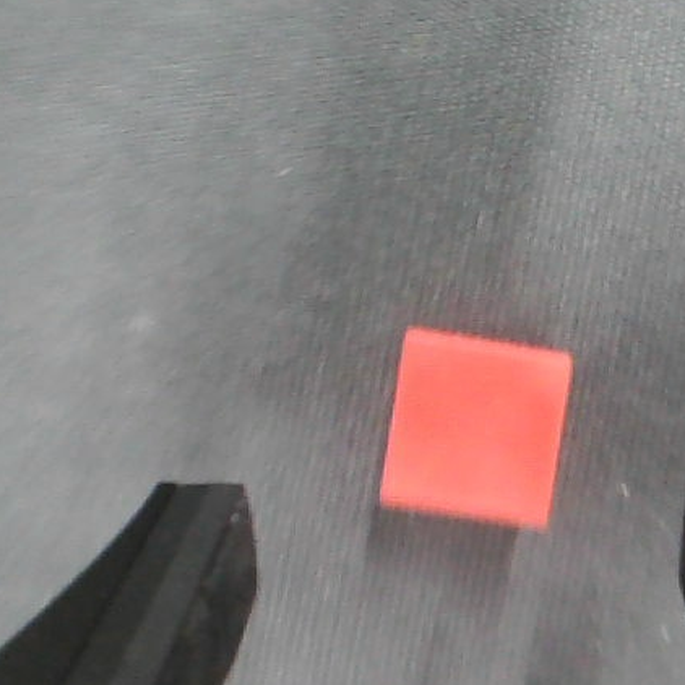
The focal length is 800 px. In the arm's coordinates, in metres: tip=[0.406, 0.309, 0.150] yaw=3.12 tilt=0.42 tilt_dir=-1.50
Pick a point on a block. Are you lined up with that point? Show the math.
Block: at (476, 426)
Spot straight below the gripper: (464, 472)
Offset right in the picture ≈ 0.002 m
Offset up in the picture ≈ 0.009 m
Picture right, in the arm's axes = (cos(yaw), sin(yaw)) = (cos(3.12), sin(3.12)) = (-1.000, 0.022)
Picture up, in the arm's axes = (-sin(yaw), cos(yaw)) = (-0.022, -1.000)
Move = offset right × picture right + offset up × picture up = 0.002 × (-1.000, 0.022) + 0.009 × (-0.022, -1.000) = (-0.002, -0.009) m
New position = tip + move = (0.406, 0.309) + (-0.002, -0.009) = (0.404, 0.300) m
Length of the move = √((-0.002)² + (-0.009)²) = 0.009 m
Lined up (within 0.02 m)? 0.009 < 0.02, so yes
